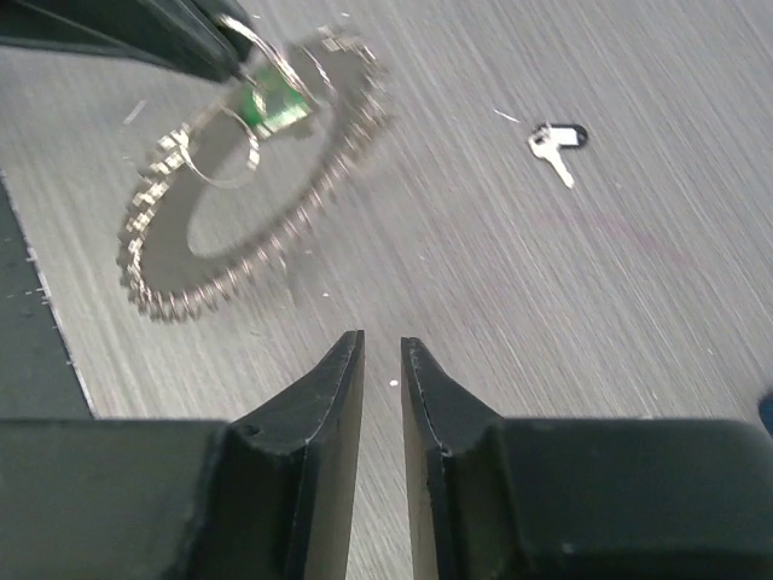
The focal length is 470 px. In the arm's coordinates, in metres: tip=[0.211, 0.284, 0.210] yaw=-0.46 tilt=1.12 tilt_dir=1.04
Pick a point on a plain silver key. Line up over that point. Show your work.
Plain silver key: at (544, 145)
Where the gripper would land: (346, 379)
Error right in the picture ≈ 0.157 m
Error up in the picture ≈ 0.192 m
Picture right, in the arm's axes = (cos(yaw), sin(yaw)) = (cos(-0.46), sin(-0.46)) = (0.896, -0.444)
Picture up, in the arm's axes = (-sin(yaw), cos(yaw)) = (0.444, 0.896)
Move = error right × picture right + error up × picture up = 0.157 × (0.896, -0.444) + 0.192 × (0.444, 0.896) = (0.226, 0.102) m
Target = tip + move = (0.211, 0.284) + (0.226, 0.102) = (0.437, 0.386) m
Distance to move = √(0.226² + 0.102²) = 0.248 m
Lined up to begin with (within 0.02 m)? 0.248 ≥ 0.02, so no
